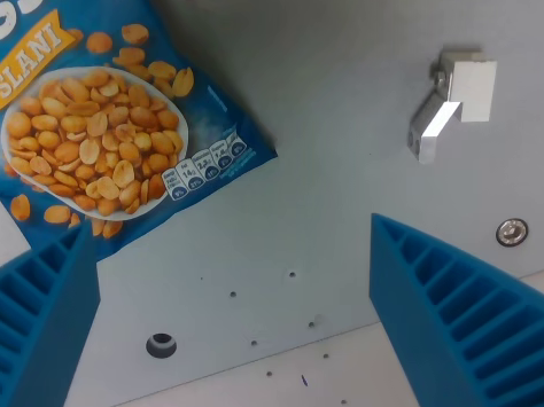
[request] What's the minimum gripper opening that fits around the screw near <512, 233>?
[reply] 1.8 cm
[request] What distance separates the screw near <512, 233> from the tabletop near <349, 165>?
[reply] 10.3 cm
